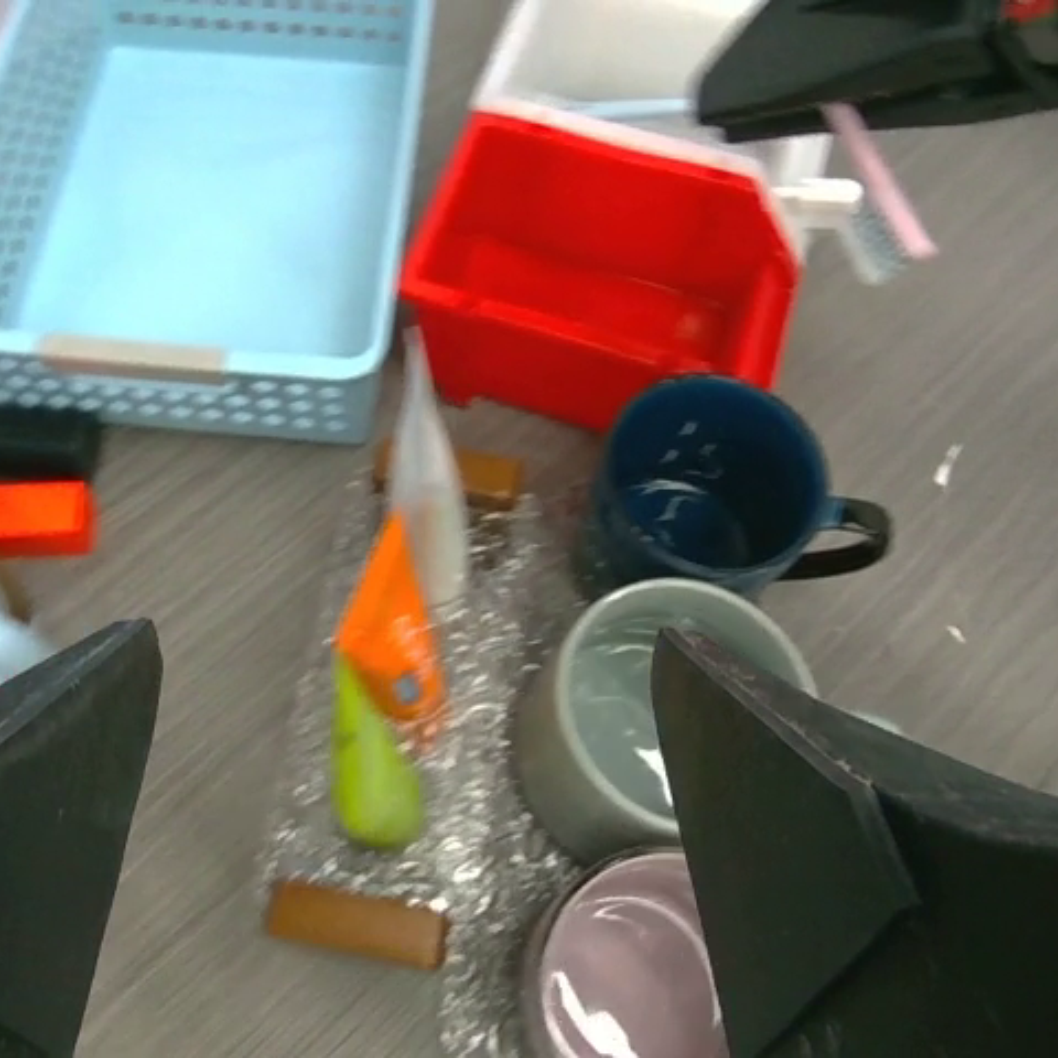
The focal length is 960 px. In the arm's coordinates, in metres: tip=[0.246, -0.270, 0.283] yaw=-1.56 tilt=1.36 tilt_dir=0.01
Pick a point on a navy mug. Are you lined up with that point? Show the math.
Navy mug: at (713, 508)
Going straight down, the gripper lands at: (402, 865)
Offset right in the picture ≈ 0.140 m
Offset up in the picture ≈ 0.158 m
Picture right, in the arm's axes = (cos(yaw), sin(yaw)) = (cos(-1.56), sin(-1.56)) = (0.011, -1.000)
Picture up, in the arm's axes = (-sin(yaw), cos(yaw)) = (1.000, 0.011)
Move = offset right · picture right + offset up · picture up = 0.140 · (0.011, -1.000) + 0.158 · (1.000, 0.011) = (0.160, -0.138) m
Target = tip + move = (0.246, -0.270) + (0.160, -0.138) = (0.406, -0.408) m
Distance to move = √(0.160² + (-0.138)²) = 0.211 m
Lined up (within 0.02 m)? 0.211 ≥ 0.02, so no
